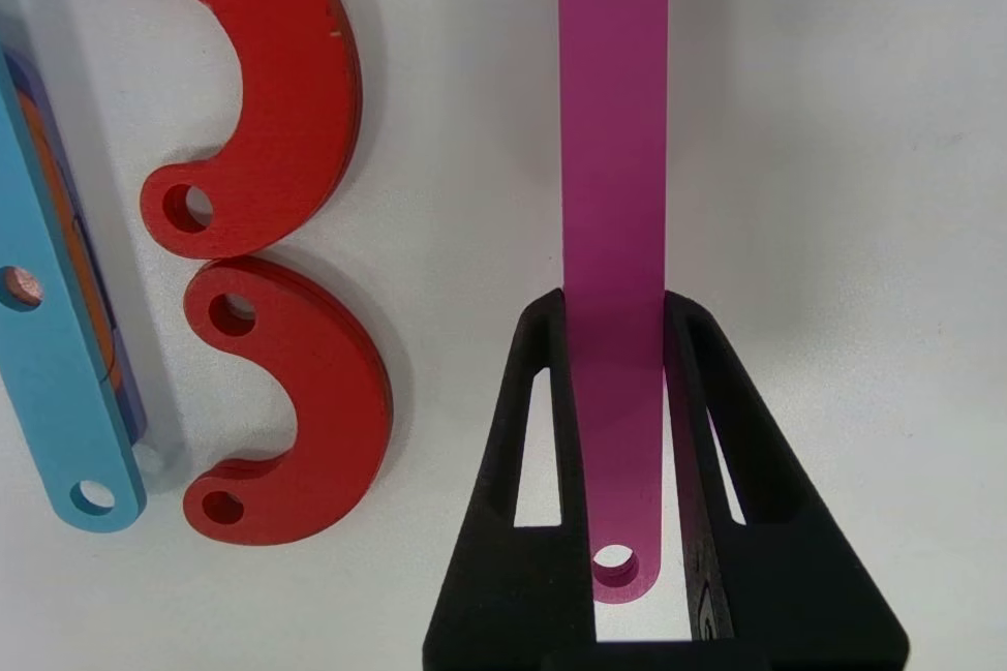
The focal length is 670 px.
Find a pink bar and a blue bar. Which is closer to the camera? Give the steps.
Pink bar: at (614, 181), depth ≈ 11.1 cm
Blue bar: at (27, 275), depth ≈ 13.4 cm
Depths: 11.1 < 13.4
Closer to the camera: pink bar
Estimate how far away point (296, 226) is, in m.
0.134
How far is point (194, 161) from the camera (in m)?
0.130
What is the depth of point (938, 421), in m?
0.161
